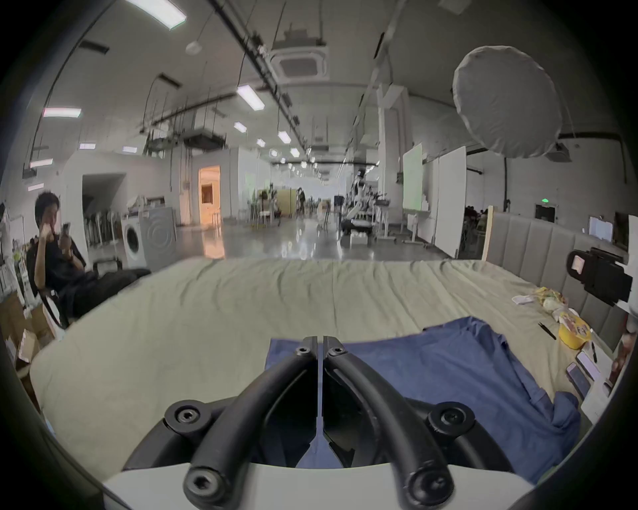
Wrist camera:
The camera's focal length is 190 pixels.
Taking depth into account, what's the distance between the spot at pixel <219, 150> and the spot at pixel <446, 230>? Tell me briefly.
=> Close to 7.61 meters.
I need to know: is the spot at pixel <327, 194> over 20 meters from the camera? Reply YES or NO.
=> NO
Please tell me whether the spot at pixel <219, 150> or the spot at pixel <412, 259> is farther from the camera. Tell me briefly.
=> The spot at pixel <219, 150>, by depth.
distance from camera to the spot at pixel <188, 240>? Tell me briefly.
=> Roughly 4.10 meters.
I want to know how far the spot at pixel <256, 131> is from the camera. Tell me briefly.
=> 6.30 meters from the camera.
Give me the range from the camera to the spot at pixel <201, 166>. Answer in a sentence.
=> The spot at pixel <201, 166> sits about 5.95 meters away.
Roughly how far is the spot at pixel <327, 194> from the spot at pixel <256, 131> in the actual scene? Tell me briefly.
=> Just about 3.96 meters.
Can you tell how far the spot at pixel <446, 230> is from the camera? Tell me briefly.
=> 2.72 meters from the camera.
